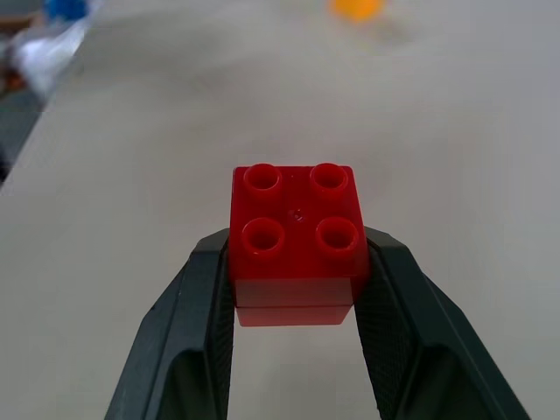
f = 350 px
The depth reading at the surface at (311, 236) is 7.8 cm.
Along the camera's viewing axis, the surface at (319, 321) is 9.5 cm out.
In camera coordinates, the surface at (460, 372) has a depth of 5.6 cm.
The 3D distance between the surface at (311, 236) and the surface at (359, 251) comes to 1.1 cm.
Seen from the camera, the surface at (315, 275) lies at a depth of 7.4 cm.
